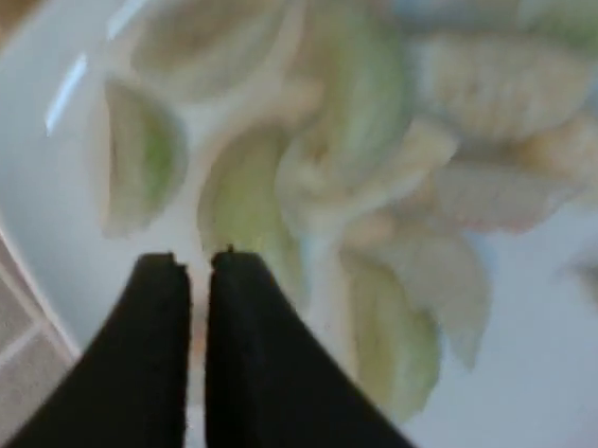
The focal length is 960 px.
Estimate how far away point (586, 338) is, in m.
0.320
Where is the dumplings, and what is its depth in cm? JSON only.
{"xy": [496, 84], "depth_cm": 30.0}
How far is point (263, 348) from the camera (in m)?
0.090
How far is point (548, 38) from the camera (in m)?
0.307
